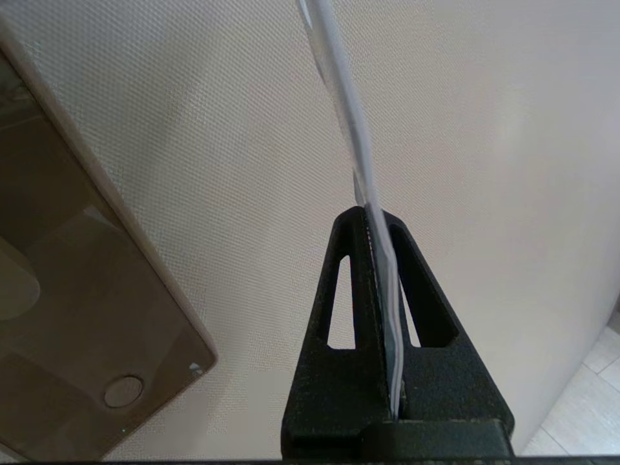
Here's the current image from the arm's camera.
(1) Can you see whether pixel (160, 363) or pixel (127, 255) is farther from the camera? Reply in plain English.
Solution: Given pixel (160, 363) and pixel (127, 255), the farther one from the lens is pixel (160, 363).
(2) What's the straight distance from pixel (127, 255) over to pixel (121, 359)? Reply in plain English.
Solution: The Euclidean distance from pixel (127, 255) to pixel (121, 359) measures 43 millimetres.
(3) How far do you reckon pixel (140, 340) is from pixel (20, 431)? Reply in plain English.
Solution: Pixel (20, 431) lies at a distance from pixel (140, 340) of about 46 millimetres.
(4) i need the depth for pixel (20, 431)
Reply in plain English.
Solution: The depth of pixel (20, 431) is 148 millimetres.
(5) Please estimate how far pixel (137, 302) lies from pixel (160, 363). Reply in plain English.
Solution: A straight line from pixel (137, 302) to pixel (160, 363) would be 32 millimetres long.
